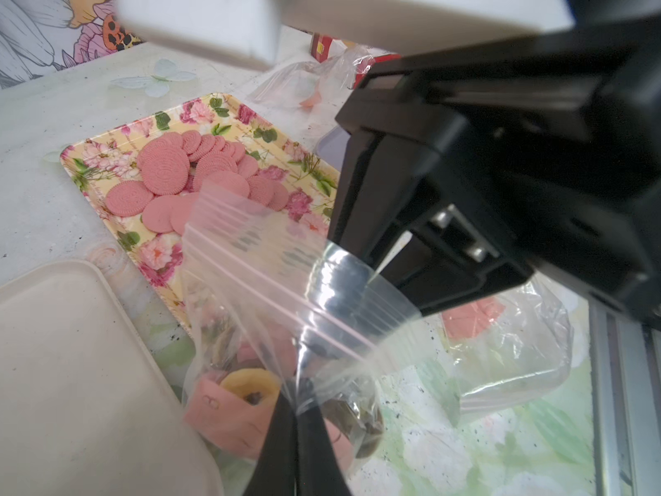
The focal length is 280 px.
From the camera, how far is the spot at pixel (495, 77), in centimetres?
7.1 cm

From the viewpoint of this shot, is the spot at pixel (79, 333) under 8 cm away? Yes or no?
No

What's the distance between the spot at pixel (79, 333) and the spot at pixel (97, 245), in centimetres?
7.7 cm

